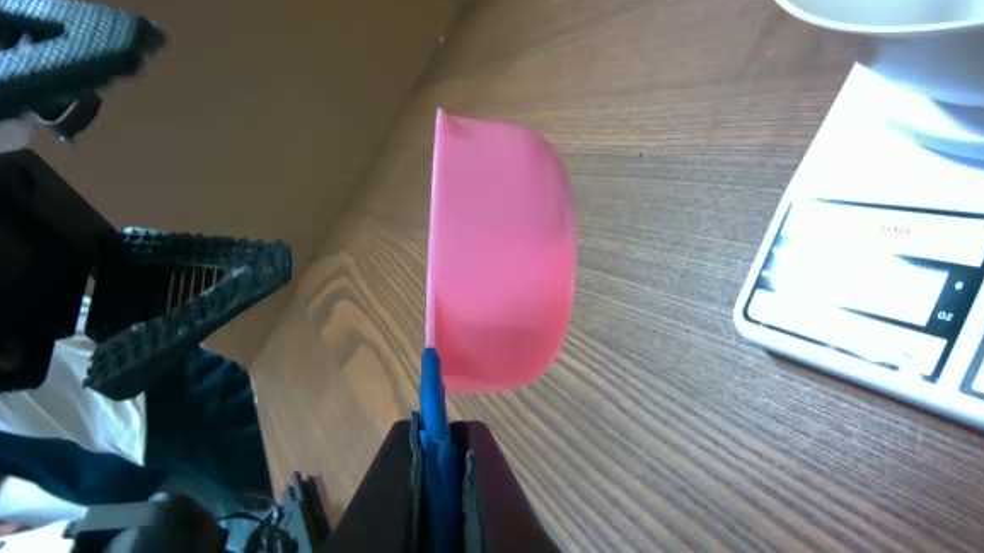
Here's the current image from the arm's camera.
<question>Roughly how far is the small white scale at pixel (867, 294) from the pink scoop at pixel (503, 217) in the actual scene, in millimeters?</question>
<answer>158</answer>
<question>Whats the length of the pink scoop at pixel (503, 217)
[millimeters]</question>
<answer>57</answer>
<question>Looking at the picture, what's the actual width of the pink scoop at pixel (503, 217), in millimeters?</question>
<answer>30</answer>
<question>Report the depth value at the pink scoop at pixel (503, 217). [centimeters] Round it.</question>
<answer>11</answer>
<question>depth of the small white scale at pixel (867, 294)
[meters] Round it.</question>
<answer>0.19</answer>
